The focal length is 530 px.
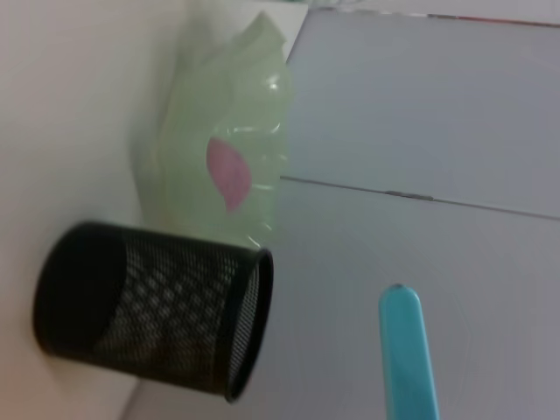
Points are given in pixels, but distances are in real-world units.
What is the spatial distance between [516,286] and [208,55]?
335 mm

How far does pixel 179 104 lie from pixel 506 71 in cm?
50.8

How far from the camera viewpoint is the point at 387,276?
48.2 centimetres

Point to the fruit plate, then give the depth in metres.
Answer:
(222, 149), 0.405 metres

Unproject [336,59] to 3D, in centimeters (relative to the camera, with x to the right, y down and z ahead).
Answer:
(7.1, -21.3, 74.7)

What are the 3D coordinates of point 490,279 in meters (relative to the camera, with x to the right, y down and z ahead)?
(0.183, 0.061, 0.477)

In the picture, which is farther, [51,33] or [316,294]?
[316,294]

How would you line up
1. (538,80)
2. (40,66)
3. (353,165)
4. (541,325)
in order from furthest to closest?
(538,80), (353,165), (541,325), (40,66)

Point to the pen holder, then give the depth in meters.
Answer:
[149, 318], 0.262 meters

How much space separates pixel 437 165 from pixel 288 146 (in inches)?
6.59

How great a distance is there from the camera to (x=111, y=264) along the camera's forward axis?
0.884ft

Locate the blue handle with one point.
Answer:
(410, 354)

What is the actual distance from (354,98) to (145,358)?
0.492 metres

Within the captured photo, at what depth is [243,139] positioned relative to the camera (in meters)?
0.508

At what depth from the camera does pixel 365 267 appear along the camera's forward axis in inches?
19.27

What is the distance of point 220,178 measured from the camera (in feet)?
1.304

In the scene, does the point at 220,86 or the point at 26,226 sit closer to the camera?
the point at 26,226

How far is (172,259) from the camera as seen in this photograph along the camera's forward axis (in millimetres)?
268

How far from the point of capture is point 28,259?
25.6 cm

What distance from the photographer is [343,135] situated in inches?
24.60
